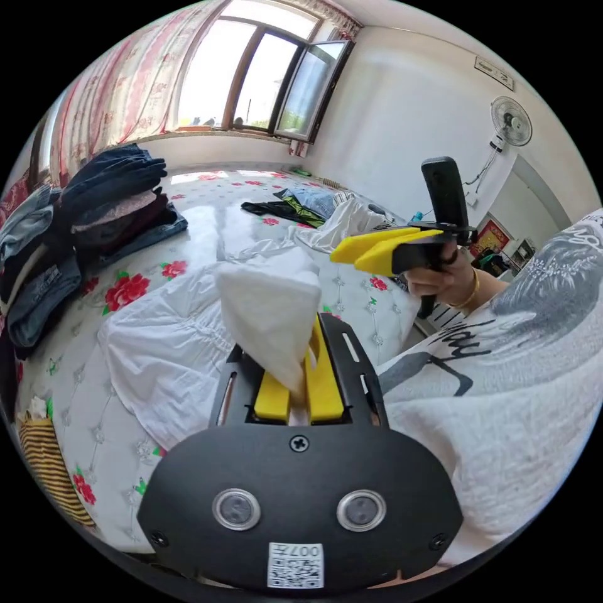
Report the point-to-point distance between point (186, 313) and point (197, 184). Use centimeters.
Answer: approx 123.5cm
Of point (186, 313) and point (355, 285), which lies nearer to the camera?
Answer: Point (186, 313) is in front.
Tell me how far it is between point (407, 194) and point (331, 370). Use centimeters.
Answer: 217.6cm
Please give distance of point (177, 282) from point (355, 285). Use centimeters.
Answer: I get 62.1cm.
